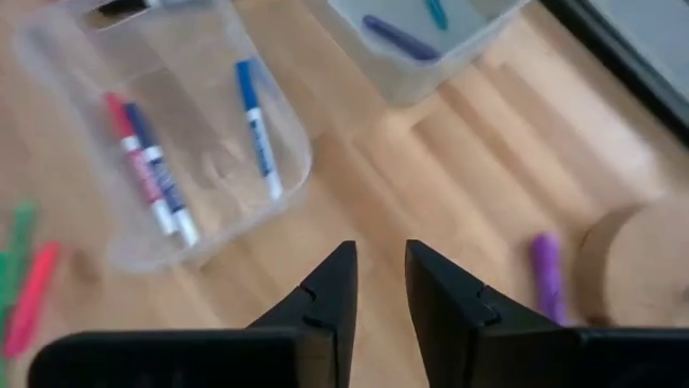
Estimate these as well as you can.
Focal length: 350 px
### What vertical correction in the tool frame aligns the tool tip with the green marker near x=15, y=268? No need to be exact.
0.10 metres down

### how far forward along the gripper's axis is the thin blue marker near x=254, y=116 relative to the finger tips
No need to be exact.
0.20 metres

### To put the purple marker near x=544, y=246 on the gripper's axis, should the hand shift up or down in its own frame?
down

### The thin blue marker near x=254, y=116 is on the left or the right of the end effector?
left

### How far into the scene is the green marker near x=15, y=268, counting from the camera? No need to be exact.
0.28 metres

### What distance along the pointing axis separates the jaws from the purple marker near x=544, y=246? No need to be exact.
0.15 metres

